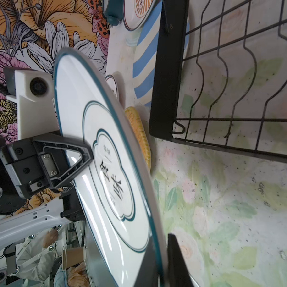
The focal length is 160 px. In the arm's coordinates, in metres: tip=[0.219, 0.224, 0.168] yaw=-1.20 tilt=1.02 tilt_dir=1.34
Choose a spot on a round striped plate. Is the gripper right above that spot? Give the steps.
Round striped plate: pixel (146, 49)
Going straight down, the gripper lands at: (267, 201)
Offset right in the picture: about -0.250 m
Offset up in the picture: about 0.296 m
Picture right, in the arm's axes = (cos(yaw), sin(yaw)) = (cos(-1.20), sin(-1.20)) = (0.362, -0.932)
Picture up, in the arm's axes = (-sin(yaw), cos(yaw)) = (0.932, 0.362)
Move = offset right * picture right + offset up * picture up = -0.250 * (0.362, -0.932) + 0.296 * (0.932, 0.362) = (0.185, 0.340) m
Target = tip + move = (0.219, 0.224) + (0.185, 0.340) = (0.404, 0.564) m
Distance to move = sqrt(0.185^2 + 0.340^2) = 0.387 m
Lined up (within 0.02 m)? 0.387 >= 0.02, so no
